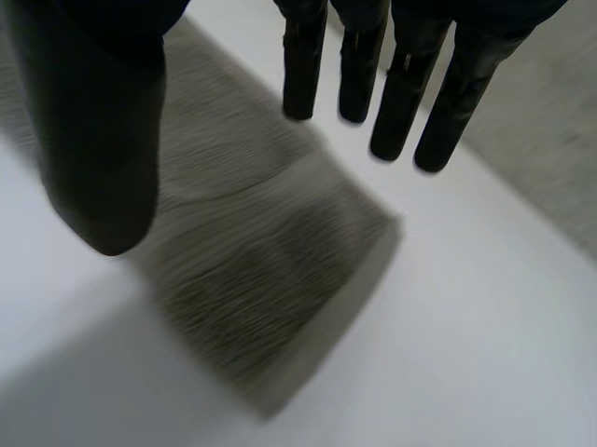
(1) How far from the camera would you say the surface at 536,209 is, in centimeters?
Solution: Somewhere near 57.4 centimeters.
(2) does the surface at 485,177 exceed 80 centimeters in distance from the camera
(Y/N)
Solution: N
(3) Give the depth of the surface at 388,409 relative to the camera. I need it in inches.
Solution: That's 8.0 inches.
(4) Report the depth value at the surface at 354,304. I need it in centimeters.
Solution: Looks like 25.0 centimeters.
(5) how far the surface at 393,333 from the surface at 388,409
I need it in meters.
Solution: approx 0.053 meters
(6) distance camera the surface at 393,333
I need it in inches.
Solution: 9.7 inches from the camera.
